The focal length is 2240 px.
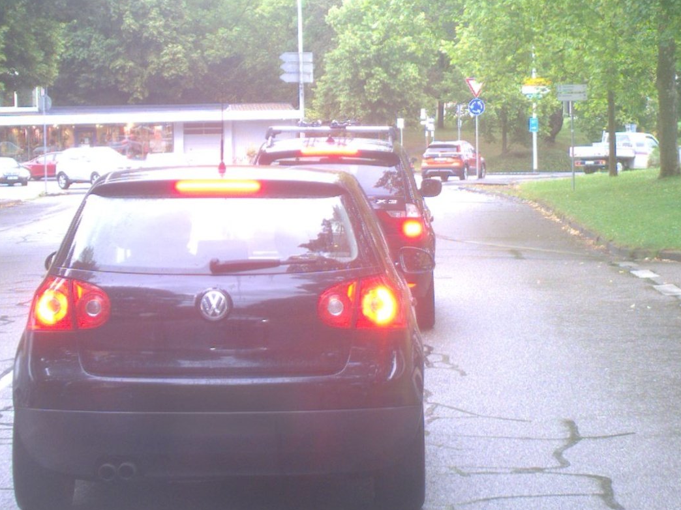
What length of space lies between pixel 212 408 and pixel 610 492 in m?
2.46

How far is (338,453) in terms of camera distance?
8.81m

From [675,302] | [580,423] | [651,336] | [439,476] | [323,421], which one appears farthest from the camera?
[675,302]

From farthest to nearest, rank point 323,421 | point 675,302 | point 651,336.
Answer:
point 675,302 → point 651,336 → point 323,421

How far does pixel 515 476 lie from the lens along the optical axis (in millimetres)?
10927

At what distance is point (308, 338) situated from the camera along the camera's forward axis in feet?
29.0

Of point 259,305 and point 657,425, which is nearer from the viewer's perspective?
point 259,305

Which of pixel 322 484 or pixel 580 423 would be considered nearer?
pixel 322 484

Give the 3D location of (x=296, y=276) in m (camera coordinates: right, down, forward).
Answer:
(-0.18, 0.08, 8.98)

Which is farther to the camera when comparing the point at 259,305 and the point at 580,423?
the point at 580,423

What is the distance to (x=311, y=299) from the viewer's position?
880 centimetres

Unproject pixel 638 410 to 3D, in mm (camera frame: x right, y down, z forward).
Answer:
(1842, 956, 13817)

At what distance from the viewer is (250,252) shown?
29.6 feet

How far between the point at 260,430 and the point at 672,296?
15.1 m

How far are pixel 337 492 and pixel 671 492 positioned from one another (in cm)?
196

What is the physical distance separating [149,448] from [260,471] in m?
0.44

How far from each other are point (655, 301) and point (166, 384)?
14.5 metres

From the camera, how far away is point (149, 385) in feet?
29.0

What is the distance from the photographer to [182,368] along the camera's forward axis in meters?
8.81

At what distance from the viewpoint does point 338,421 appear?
28.9ft

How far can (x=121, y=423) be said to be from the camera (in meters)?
8.77

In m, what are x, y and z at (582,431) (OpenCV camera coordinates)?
(1.37, 0.99, 12.59)

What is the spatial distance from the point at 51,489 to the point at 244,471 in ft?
2.89
